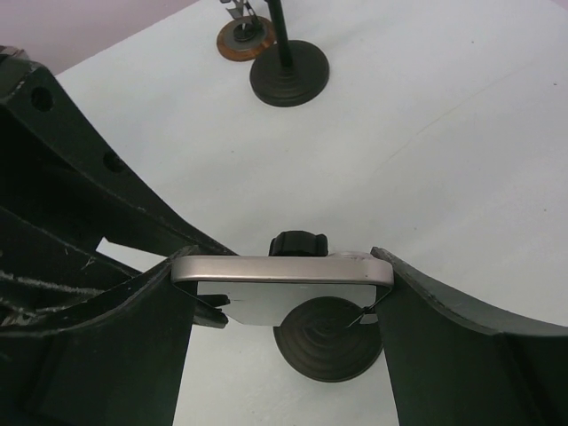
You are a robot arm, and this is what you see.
[INFO] the surface at (346, 309) depth value: 0.137 m
[INFO] Distance (the surface at (164, 294), the surface at (18, 375)): 0.052 m
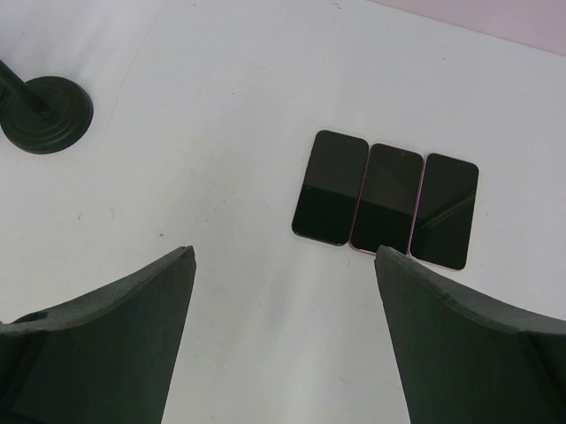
[INFO] the surface at (503, 56) depth value: 0.510 m
[INFO] Distance (the surface at (495, 119), the surface at (503, 56)): 0.115 m
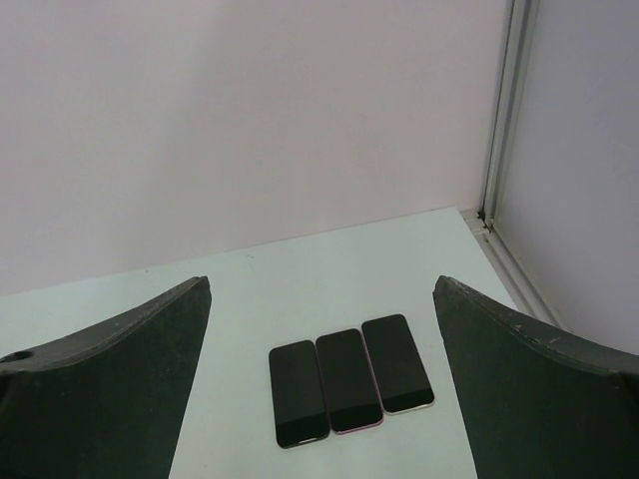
[INFO] the surface at (37, 91) depth value: 0.544 m
[INFO] Distance (the surface at (196, 393), the surface at (271, 422)): 0.127 m
